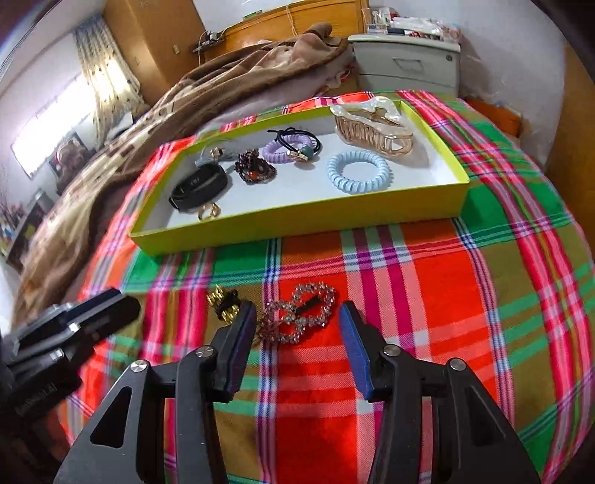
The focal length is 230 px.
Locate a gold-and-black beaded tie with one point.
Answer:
[225,303]

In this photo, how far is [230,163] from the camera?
0.248 metres

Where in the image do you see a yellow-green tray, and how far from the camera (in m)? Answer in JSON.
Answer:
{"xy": [297, 223], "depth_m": 0.149}

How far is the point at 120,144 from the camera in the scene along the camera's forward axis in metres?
0.749

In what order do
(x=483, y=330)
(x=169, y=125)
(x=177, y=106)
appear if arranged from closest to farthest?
(x=483, y=330) → (x=169, y=125) → (x=177, y=106)

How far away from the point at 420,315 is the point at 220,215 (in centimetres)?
17.5

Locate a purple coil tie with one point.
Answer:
(286,148)

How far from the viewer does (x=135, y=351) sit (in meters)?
0.139

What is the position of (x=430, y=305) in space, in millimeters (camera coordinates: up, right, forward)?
(-32, 77, 112)

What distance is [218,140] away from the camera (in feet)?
0.813

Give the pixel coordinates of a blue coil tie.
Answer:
(359, 171)

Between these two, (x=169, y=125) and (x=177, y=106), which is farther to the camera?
(x=177, y=106)

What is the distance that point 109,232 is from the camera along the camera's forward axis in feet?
0.842

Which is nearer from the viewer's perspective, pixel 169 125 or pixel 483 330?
pixel 483 330

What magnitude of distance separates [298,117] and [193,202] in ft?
0.479

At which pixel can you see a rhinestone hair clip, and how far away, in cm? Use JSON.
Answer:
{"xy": [297, 317], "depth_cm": 12.9}

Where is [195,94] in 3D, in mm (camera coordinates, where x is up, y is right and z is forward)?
(697, -450, 780)

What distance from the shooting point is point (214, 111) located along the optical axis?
463 mm

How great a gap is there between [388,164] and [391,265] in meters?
0.102

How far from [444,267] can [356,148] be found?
14.3 centimetres

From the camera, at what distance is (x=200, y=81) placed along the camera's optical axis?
3.012 ft

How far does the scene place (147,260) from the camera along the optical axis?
0.194 m
